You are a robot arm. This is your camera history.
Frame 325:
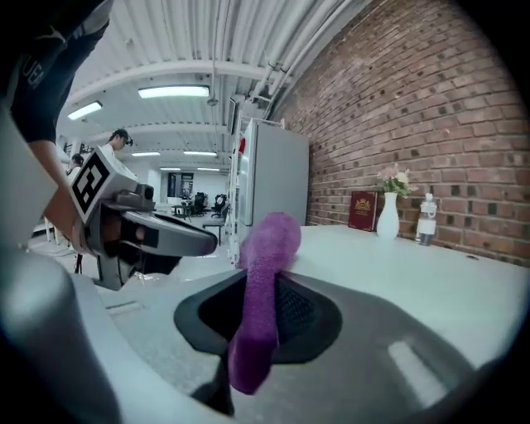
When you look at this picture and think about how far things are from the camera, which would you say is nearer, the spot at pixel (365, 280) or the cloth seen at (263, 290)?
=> The cloth seen at (263, 290) is nearer.
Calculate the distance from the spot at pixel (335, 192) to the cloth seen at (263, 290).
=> About 95.5cm, straight-line.
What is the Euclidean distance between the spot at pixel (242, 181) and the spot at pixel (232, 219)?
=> The distance is about 51.6cm.
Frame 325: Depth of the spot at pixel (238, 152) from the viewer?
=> Around 135.2cm.
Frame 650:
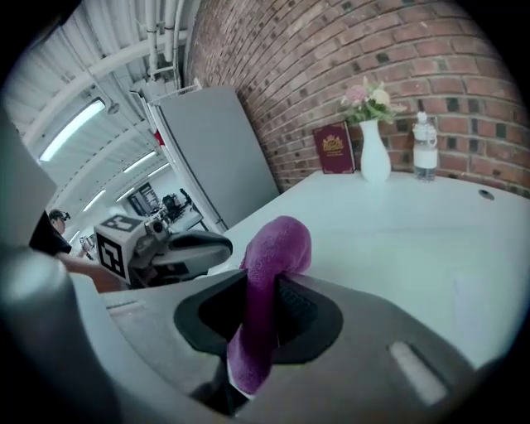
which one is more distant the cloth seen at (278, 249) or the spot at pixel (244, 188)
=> The spot at pixel (244, 188) is the farther one.
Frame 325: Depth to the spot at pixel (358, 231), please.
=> Somewhere near 54.5cm.
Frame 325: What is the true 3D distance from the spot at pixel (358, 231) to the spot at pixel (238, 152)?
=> Around 134.9cm.
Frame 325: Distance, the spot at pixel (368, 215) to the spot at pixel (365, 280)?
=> It comes to 55.3cm.
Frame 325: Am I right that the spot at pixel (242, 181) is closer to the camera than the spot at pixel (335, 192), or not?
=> No
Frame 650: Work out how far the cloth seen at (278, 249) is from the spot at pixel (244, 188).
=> 76.8cm
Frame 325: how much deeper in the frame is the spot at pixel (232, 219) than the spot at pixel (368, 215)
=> Estimated 86.1cm.
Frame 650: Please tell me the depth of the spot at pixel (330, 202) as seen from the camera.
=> That's 36.0cm.
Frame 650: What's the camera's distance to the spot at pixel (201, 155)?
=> Its depth is about 65.7cm.
